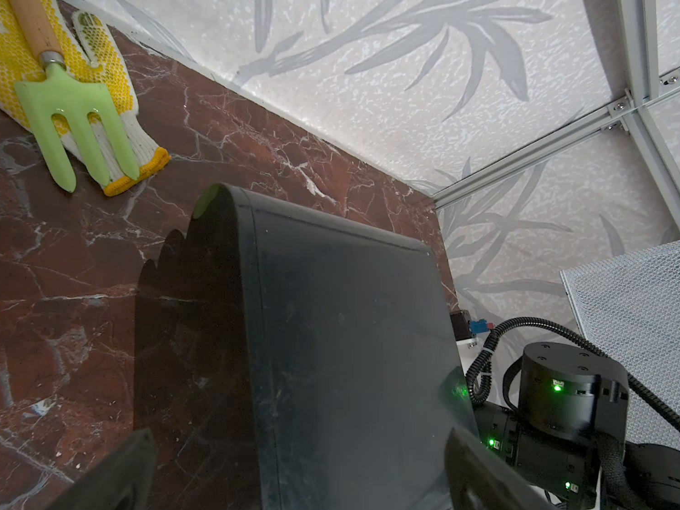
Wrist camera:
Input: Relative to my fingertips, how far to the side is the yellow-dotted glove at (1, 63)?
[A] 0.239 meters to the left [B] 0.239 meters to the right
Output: A
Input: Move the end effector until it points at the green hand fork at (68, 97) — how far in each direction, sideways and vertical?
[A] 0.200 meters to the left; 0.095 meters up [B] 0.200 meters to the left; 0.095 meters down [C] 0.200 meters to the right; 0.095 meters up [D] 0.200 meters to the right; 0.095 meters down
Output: A
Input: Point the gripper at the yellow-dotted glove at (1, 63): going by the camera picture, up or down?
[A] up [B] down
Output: A
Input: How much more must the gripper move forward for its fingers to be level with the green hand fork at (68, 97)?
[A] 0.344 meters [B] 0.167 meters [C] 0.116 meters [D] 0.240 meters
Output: D
